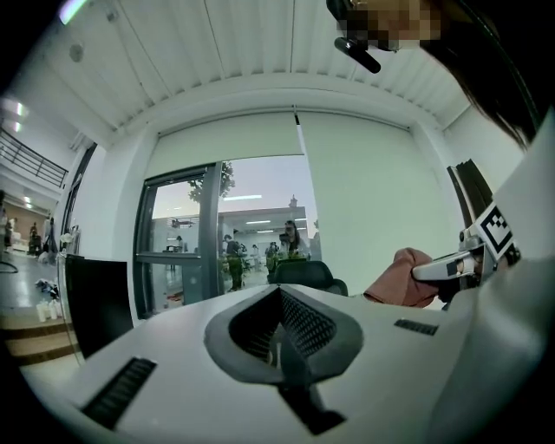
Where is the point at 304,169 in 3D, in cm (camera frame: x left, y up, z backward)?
(-22.9, 44.0, -106.4)

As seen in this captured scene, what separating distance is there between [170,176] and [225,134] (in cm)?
72.6

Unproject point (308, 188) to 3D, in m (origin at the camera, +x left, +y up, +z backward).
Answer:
(-0.246, 0.262, -1.029)

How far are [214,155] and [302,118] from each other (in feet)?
3.279

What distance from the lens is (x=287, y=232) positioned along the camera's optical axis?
0.982 m

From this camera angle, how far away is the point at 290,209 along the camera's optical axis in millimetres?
1011

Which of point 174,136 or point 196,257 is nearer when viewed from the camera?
point 196,257

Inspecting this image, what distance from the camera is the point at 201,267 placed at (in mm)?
906

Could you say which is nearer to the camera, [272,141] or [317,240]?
[317,240]

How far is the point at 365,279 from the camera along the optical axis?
81.5 centimetres

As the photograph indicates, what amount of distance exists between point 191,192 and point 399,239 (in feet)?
6.351

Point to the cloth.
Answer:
(400, 279)

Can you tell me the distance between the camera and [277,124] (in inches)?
46.26

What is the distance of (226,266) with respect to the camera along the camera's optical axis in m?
0.966

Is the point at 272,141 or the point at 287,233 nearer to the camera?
the point at 287,233

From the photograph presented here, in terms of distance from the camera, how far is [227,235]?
1.001 meters

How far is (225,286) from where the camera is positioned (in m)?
0.943

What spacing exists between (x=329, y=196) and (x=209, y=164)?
1.107 meters
